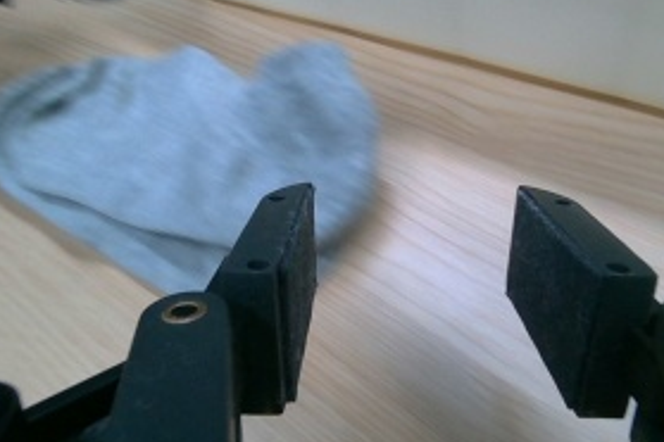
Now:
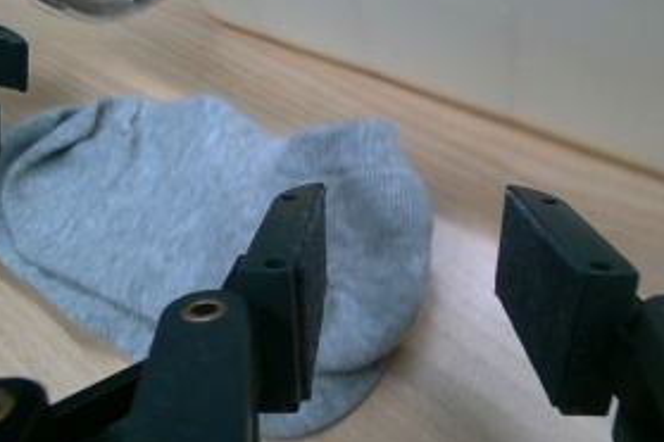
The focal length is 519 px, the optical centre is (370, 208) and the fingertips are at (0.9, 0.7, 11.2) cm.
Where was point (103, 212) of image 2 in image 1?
[97, 147]
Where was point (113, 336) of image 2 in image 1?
[102, 244]
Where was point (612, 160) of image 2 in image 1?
[549, 85]
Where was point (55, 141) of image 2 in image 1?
[53, 91]
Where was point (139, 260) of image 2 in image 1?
[127, 180]
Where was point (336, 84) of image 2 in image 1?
[310, 41]
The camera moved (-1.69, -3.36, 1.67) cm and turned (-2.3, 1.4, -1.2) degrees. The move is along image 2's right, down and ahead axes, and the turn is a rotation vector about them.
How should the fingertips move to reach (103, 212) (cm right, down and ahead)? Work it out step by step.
In image 1: (97, 147)
Lens distortion: small
Without the rotation = (97, 147) rotated by (2.3, -1.4, 1.2) degrees = (81, 119)
Disparity in y = 119 - 212 = -93 px
Pixels from centre = 119 - 208 = -89 px
Depth = (focal length · move down - pixels from centre · move ahead) / disparity = (519 · (-3.36) - (-89) · 1.67) / (-93) = (-1743.84 - (-148.63)) / (-93) = -1595.21 / (-93) = 17.2 cm
Right of the camera = (x - centre x) · depth / focal length = (103 - 370) · 17.2 / 519 = -8.8 cm
Down from the camera = (y - centre y) · depth / focal length = (212 - 208) · 17.2 / 519 = 0.1 cm
From the fingertips = (right, down, depth) - fingertips = (-8.8, 0.1, 17.2) - (0.9, 0.7, 11.2) = (-9.7, -0.6, 6.0) cm
Would the fingertips close on that exact spot? no
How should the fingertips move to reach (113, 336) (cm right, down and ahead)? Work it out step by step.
In image 1: (102, 244)
Lens distortion: small
Without the rotation = (102, 244) rotated by (2.3, -1.4, 1.2) degrees = (86, 218)
Disparity in y = 218 - 336 = -118 px
Pixels from centre = 218 - 208 = 10 px
Depth = (focal length · move down - pixels from centre · move ahead) / disparity = (519 · (-3.36) - 10 · 1.67) / (-118) = (-1743.84 - 16.7) / (-118) = -1760.54 / (-118) = 14.9 cm
Right of the camera = (x - centre x) · depth / focal length = (113 - 370) · 14.9 / 519 = -7.4 cm
Down from the camera = (y - centre y) · depth / focal length = (336 - 208) · 14.9 / 519 = 3.7 cm
From the fingertips = (right, down, depth) - fingertips = (-7.4, 3.7, 14.9) - (0.9, 0.7, 11.2) = (-8.3, 3.0, 3.7) cm
Would the fingertips close on that exact spot? no
